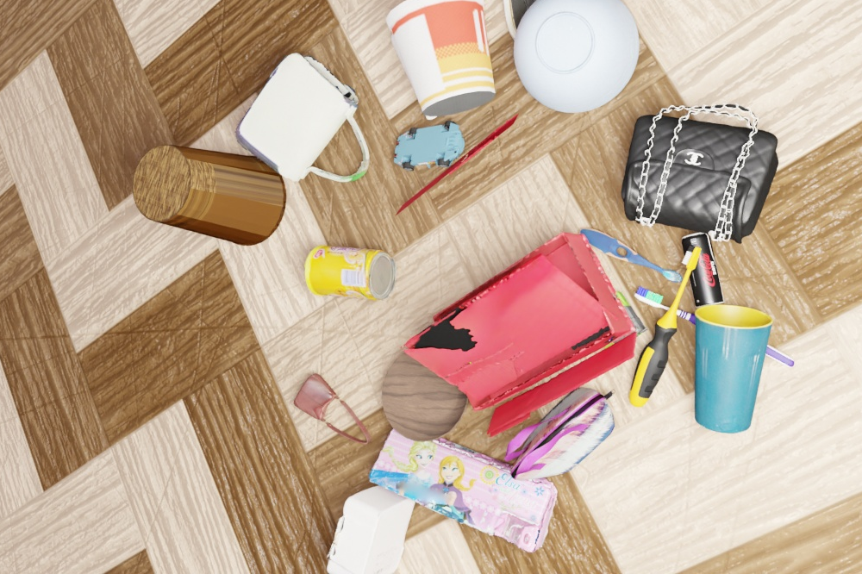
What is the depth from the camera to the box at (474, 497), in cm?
96.3
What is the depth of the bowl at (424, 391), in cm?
99.8
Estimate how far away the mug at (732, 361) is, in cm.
83.4
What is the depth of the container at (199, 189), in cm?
108.1
